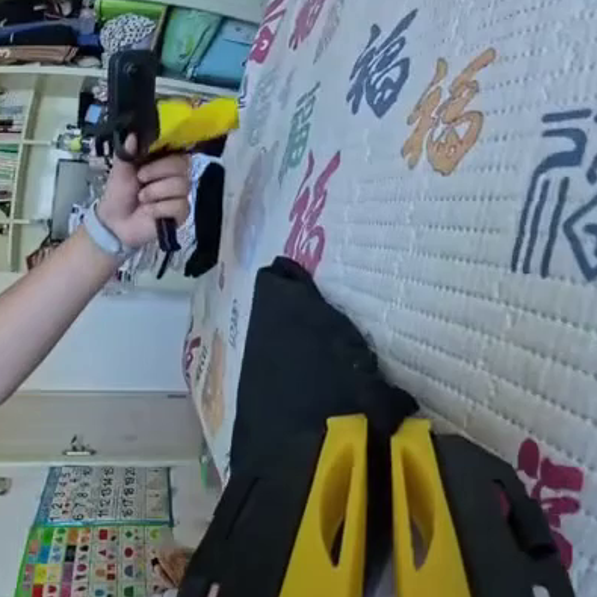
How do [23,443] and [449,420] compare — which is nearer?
[449,420]

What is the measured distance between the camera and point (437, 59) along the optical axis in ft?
0.663

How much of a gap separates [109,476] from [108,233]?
6.514 ft

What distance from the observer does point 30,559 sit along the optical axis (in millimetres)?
1350

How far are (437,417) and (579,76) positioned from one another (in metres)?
0.141

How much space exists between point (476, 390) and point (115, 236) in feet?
1.363

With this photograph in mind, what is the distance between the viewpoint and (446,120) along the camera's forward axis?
0.188 m

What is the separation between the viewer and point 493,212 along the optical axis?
150 millimetres

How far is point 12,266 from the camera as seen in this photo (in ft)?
8.070

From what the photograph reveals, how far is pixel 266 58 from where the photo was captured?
0.685 metres

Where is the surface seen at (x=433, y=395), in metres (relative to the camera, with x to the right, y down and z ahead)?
(0.056, 0.039, 0.168)

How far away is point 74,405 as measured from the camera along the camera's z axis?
2654mm

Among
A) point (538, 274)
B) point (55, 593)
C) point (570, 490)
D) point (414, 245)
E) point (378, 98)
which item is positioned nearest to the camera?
point (570, 490)

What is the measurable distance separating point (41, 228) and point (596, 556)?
292.8cm

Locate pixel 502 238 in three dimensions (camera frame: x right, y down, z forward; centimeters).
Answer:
(7.1, -2.5, 14.4)

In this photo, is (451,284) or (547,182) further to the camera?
(451,284)

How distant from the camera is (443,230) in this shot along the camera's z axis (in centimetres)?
17.8

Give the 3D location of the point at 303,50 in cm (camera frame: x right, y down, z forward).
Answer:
(-0.6, -29.2, 47.6)

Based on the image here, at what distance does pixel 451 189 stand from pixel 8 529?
213.2 cm

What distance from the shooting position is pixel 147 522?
5.607 ft

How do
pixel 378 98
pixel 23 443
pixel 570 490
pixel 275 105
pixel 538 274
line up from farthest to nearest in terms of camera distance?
pixel 23 443 > pixel 275 105 > pixel 378 98 > pixel 538 274 > pixel 570 490

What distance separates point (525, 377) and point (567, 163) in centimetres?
7.3
